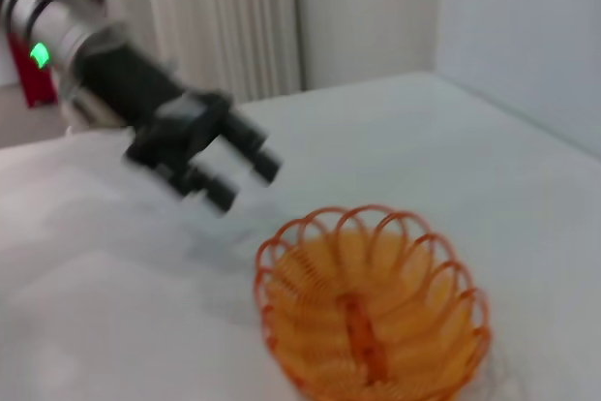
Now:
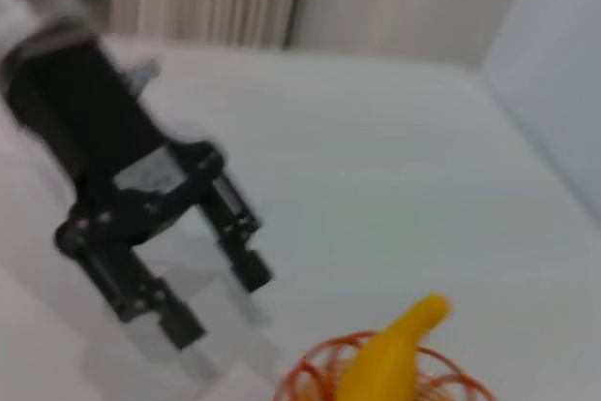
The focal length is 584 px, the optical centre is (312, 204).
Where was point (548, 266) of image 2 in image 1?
[490, 175]
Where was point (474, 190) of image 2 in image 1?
[426, 146]
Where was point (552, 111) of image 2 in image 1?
[484, 83]
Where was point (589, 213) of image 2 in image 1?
[525, 138]
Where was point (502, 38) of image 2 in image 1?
[437, 49]
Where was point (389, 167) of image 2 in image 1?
[355, 148]
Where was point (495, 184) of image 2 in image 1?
[443, 139]
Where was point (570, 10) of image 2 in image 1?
[469, 5]
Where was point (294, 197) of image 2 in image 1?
[283, 181]
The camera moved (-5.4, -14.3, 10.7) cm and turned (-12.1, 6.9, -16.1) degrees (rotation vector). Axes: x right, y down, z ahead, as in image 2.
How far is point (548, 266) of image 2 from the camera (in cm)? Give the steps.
Match in image 1: (490, 175)
Lens distortion: small
Without the rotation = (490, 175) rotated by (12.1, -6.9, 16.1) degrees = (438, 94)
Parallax in y = 94 − 266 = -172 px
Pixels from centre = 94 − 204 = -110 px
Depth = (focal length × move down − pixels from centre × move ahead) / parallax = (584 × (-14.3) − (-110) × 10.7) / (-172) = (-8351.2 − (-1177)) / (-172) = -7174.2 / (-172) = 41.7 cm
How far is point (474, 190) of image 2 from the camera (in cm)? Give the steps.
Match in image 1: (426, 146)
Lens distortion: small
Without the rotation = (426, 146) rotated by (12.1, -6.9, 16.1) degrees = (387, 46)
Parallax in y = 46 − 190 = -144 px
Pixels from centre = 46 − 204 = -158 px
Depth = (focal length × move down − pixels from centre × move ahead) / parallax = (584 × (-14.3) − (-158) × 10.7) / (-144) = (-8351.2 − (-1690.6)) / (-144) = -6660.6 / (-144) = 46.3 cm
